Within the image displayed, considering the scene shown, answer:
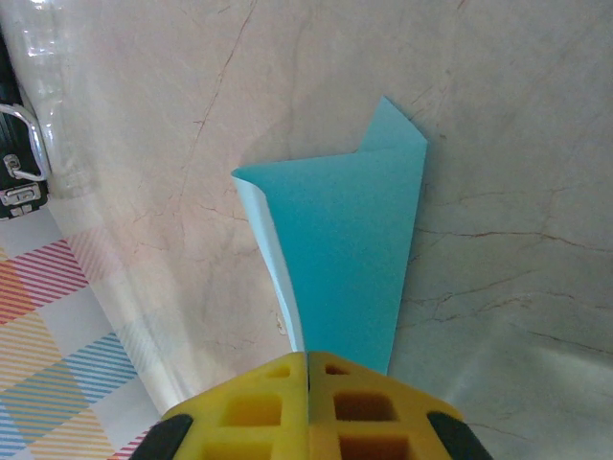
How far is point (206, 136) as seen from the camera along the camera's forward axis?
14.9cm

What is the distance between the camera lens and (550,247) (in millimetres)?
73

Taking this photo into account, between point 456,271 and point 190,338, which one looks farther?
point 190,338

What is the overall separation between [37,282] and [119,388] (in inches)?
8.39

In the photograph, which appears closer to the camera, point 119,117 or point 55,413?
point 119,117

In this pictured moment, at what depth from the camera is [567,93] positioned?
0.202 ft

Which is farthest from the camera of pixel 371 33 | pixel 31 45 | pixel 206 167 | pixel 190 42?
pixel 31 45

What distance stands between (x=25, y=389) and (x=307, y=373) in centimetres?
65.7

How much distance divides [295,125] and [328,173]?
0.062 ft

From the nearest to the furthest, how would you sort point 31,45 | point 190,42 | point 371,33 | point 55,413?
point 371,33 < point 190,42 < point 31,45 < point 55,413

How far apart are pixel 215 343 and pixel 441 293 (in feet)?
0.609

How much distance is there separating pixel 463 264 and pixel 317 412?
0.049 m

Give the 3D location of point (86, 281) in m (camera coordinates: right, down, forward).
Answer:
(-0.352, 0.082, 0.610)

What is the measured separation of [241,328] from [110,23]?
16.0 centimetres

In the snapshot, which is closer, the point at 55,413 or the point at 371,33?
the point at 371,33

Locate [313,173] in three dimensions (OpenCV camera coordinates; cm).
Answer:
(0.3, -1.6, 10.8)

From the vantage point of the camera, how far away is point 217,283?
0.661 ft

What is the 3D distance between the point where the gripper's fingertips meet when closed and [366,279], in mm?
32

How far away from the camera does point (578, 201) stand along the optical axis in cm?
6.7

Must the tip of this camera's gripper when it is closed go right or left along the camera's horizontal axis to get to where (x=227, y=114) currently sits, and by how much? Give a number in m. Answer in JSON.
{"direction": "left", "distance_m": 0.028}

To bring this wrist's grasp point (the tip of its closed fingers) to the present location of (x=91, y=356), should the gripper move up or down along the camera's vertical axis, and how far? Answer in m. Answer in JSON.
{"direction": "down", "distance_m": 0.165}

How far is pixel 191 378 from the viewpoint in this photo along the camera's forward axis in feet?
1.093

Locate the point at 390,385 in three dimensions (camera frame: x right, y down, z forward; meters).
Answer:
(0.017, 0.030, 0.072)

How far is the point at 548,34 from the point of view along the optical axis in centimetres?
6.0

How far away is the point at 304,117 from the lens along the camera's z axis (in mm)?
107

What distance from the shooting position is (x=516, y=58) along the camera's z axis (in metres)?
0.065

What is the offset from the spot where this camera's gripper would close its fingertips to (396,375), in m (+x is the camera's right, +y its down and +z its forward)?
(0.029, 0.012, 0.031)
